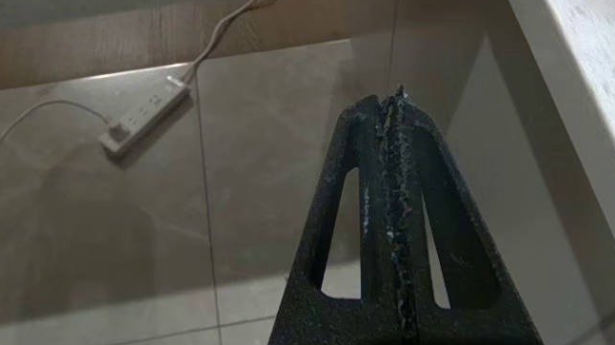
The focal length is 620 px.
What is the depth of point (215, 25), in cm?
141.0
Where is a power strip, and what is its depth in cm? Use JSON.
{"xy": [128, 127], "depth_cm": 124.0}
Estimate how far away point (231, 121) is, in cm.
127.6
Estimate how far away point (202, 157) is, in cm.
123.5
